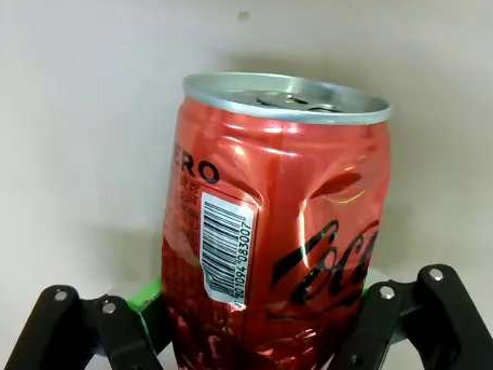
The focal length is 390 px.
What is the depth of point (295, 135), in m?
0.081
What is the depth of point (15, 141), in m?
0.143
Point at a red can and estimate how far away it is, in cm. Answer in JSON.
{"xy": [279, 166], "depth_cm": 8.2}
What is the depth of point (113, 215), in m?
0.149
